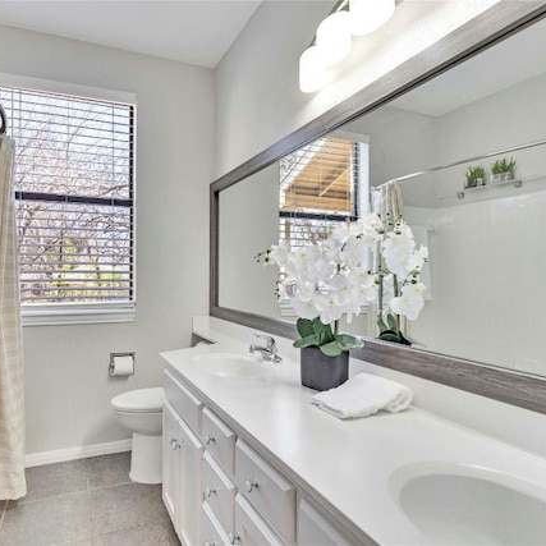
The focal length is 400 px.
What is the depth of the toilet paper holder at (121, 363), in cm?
261.7
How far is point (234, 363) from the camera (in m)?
1.93
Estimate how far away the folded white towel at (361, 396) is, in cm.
113.7
